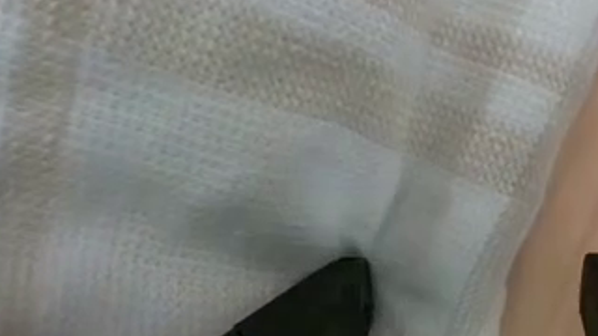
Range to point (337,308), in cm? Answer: 8.3 centimetres from the camera.
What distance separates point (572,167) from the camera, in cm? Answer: Somewhere near 10.8 centimetres.
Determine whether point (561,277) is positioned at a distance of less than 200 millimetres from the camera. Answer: Yes
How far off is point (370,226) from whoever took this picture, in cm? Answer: That's 10.0 centimetres.
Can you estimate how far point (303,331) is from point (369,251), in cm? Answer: It comes to 2.9 centimetres.
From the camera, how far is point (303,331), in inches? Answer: Estimated at 2.9 inches.
